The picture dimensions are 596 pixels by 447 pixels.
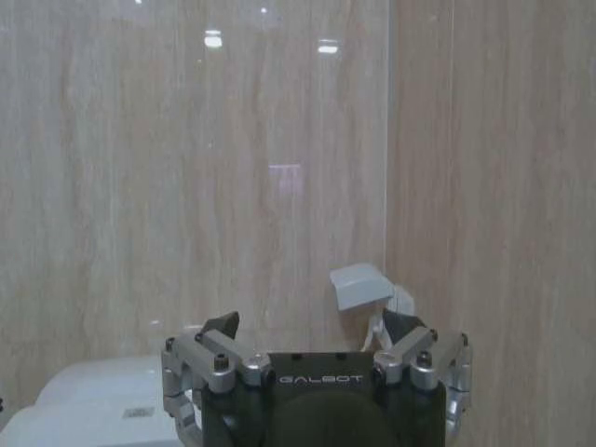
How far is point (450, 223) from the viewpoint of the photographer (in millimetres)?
425

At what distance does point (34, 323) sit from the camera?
1.948 feet

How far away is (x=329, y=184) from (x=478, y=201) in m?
0.33

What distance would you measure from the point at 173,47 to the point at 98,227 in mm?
313

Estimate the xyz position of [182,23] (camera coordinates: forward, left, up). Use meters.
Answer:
(0.626, 0.242, 0.318)

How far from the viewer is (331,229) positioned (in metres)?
0.66

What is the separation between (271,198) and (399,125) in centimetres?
28.2

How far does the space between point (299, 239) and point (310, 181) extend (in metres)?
0.10

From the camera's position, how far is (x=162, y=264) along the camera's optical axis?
2.038 ft

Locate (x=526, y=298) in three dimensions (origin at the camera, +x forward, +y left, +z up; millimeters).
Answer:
(294, -222, -51)

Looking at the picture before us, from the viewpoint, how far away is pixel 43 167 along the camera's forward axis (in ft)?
1.96

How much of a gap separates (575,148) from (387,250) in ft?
1.37

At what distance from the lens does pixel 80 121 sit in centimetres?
60.5

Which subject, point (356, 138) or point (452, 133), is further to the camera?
point (356, 138)

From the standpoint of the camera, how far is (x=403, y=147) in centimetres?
58.1

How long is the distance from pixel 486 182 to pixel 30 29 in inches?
32.39

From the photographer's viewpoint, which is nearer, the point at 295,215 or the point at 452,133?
the point at 452,133

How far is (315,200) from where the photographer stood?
656 mm

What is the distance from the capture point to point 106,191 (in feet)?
2.00

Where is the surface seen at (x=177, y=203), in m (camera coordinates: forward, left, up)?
(0.625, 0.250, 0.039)

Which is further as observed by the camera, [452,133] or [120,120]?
[120,120]
